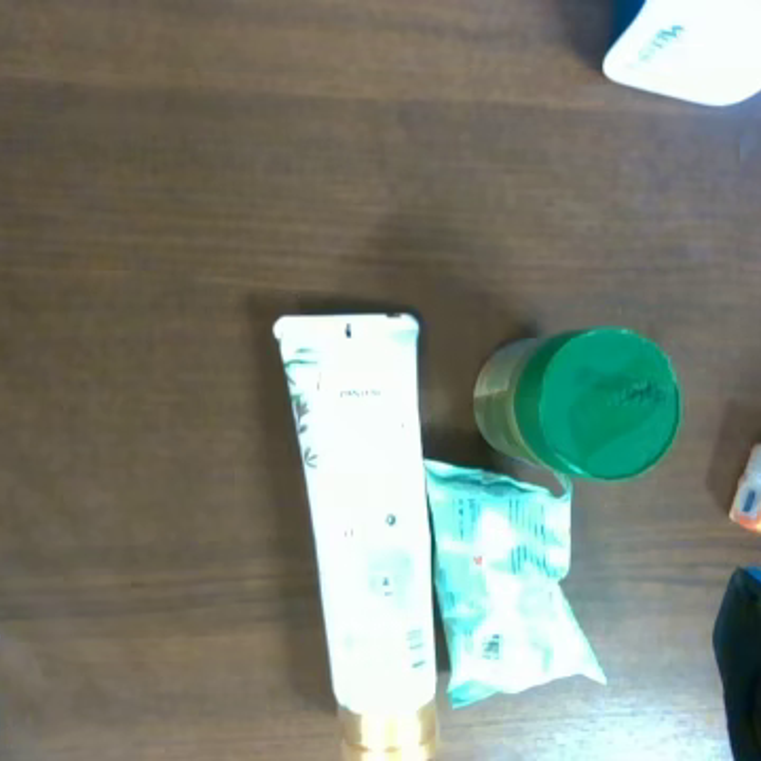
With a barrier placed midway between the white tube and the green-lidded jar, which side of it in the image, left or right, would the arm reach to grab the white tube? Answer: left
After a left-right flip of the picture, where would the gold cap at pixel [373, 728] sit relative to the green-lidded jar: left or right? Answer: right
